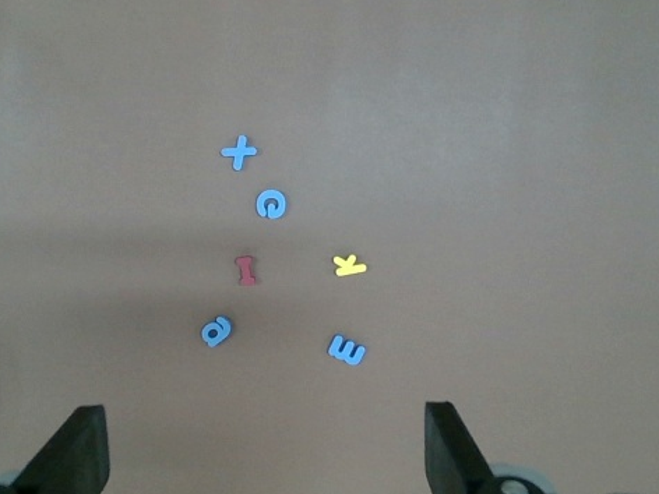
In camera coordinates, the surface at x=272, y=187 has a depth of 584 millimeters.
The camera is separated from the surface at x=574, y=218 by 598 millimeters.
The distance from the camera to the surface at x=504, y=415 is 624 millimeters.
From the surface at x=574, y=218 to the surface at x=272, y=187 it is 330 millimeters.
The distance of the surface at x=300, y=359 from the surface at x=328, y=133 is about 251 millimeters.
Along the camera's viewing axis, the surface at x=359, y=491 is 631 millimeters out.
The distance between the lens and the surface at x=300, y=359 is 608 millimeters.
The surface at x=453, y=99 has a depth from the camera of 578 millimeters.
